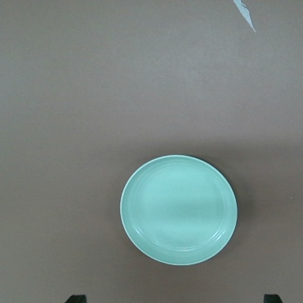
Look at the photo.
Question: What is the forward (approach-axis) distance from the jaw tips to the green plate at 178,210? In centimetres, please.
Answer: 35.7 cm.

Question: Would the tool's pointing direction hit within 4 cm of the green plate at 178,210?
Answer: Yep.

